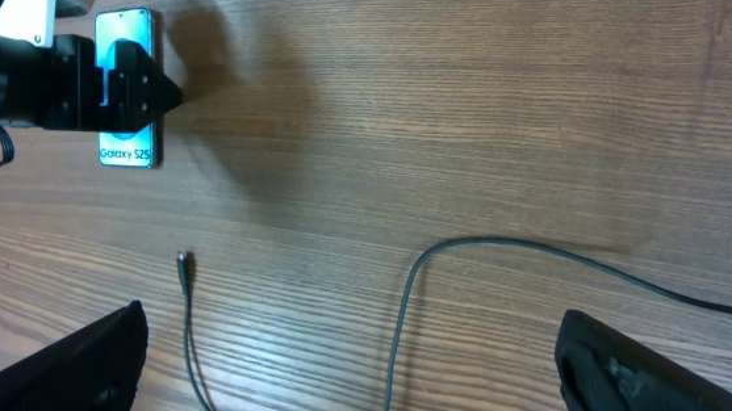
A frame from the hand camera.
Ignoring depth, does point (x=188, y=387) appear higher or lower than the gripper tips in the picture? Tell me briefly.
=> In the picture, point (x=188, y=387) appears lower than the gripper tips.
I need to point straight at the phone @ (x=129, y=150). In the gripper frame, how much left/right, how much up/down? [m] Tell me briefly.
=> Move the gripper 0.210m left and 0.074m down.
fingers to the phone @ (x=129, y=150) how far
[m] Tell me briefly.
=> Estimated at 0.371m.
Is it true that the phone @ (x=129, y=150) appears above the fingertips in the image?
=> Yes.
